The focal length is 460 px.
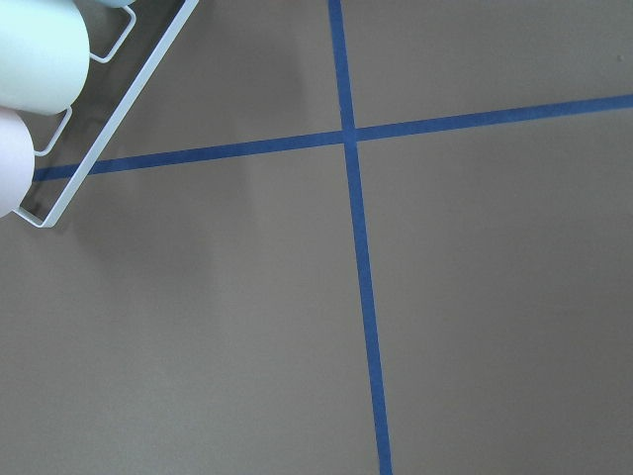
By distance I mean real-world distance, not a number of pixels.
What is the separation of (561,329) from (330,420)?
0.194 meters

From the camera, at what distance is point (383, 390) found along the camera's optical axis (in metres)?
0.367

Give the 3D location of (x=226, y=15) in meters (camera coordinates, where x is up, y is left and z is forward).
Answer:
(0.174, 0.070, 0.355)

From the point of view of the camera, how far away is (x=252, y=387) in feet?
1.227

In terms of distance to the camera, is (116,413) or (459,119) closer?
(459,119)

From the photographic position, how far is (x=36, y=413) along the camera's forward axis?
388 mm

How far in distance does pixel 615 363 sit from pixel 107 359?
0.405 m

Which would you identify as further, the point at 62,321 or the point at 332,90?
the point at 62,321

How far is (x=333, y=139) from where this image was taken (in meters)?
0.356

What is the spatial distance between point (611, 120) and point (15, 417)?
536 mm

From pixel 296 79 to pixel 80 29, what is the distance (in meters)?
0.150

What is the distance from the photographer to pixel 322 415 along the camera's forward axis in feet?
1.219

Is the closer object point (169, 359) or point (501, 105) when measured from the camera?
point (501, 105)

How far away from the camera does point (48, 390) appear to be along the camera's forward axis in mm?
386

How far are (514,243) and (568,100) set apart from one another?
0.114 metres

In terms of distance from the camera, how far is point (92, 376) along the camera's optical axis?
1.255 feet

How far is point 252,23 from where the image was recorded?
354 mm

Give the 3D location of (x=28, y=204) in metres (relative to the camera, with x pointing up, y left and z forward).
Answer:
(0.029, 0.236, 0.375)

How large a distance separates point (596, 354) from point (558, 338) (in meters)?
0.032

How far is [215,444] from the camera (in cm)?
37.9

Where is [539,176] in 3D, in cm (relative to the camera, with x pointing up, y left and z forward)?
(4.8, -16.8, 34.8)
